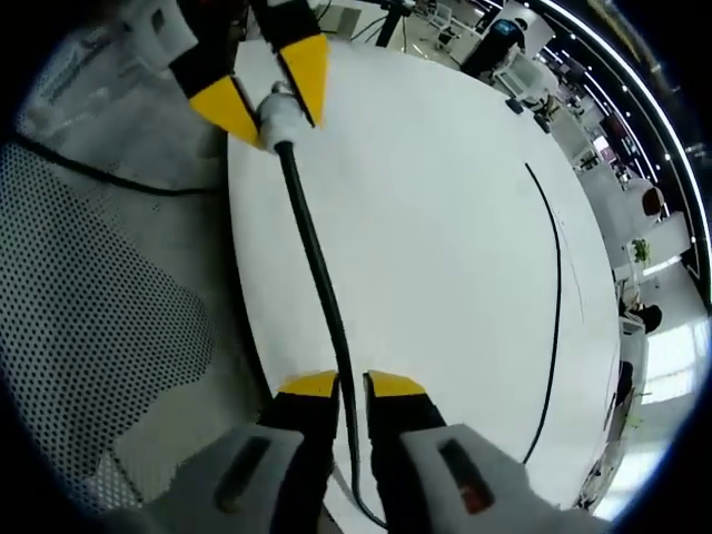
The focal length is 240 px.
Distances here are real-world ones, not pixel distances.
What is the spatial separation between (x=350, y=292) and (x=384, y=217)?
0.258 ft

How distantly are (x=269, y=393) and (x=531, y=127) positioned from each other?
3.071ft

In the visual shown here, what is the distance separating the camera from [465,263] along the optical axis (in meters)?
0.234

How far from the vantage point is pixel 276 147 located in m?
0.087

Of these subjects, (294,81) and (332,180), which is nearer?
(294,81)

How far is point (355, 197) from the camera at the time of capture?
21.2 cm

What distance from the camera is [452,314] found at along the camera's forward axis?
0.696ft

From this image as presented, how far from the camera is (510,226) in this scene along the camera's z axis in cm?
28.3

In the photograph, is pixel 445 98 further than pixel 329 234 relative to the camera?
Yes

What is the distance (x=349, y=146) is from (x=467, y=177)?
16.6 centimetres

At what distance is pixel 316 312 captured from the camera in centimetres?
17.5

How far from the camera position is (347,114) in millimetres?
242

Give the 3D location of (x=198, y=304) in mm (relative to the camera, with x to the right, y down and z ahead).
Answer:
(-119, 26, 147)

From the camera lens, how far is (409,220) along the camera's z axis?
8.83 inches

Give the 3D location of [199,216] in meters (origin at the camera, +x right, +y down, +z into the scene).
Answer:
(-0.134, -0.046, 0.164)

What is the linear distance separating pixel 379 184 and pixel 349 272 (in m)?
0.099

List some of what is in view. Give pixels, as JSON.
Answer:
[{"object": "cable", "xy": [317, 279]}]

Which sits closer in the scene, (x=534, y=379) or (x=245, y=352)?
(x=245, y=352)
